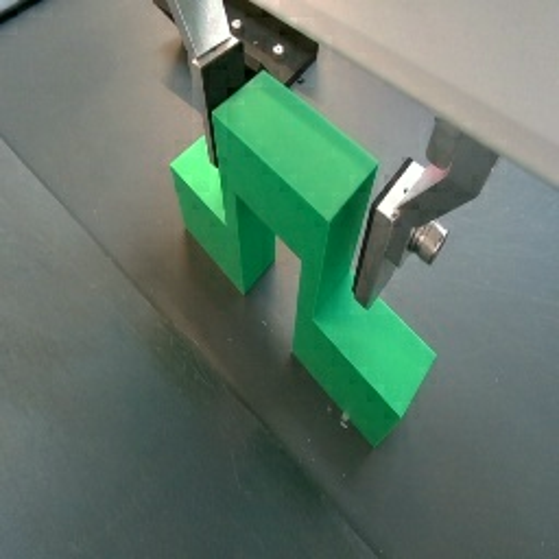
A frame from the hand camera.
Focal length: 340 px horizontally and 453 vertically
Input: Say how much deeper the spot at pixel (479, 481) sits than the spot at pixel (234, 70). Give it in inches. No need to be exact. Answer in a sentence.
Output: Subtracting the depth of the spot at pixel (234, 70) from that of the spot at pixel (479, 481) gives 1 in.
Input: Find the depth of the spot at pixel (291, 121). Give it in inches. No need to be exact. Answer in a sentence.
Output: Seen from the camera, the spot at pixel (291, 121) lies at a depth of 5 in.
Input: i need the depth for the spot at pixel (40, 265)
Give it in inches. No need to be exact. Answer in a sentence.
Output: The spot at pixel (40, 265) lies at roughly 7 in from the camera.
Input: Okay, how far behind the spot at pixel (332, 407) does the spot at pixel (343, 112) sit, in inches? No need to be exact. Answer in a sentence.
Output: The distance from the camera to the spot at pixel (343, 112) exceeds that to the spot at pixel (332, 407) by 4 in.
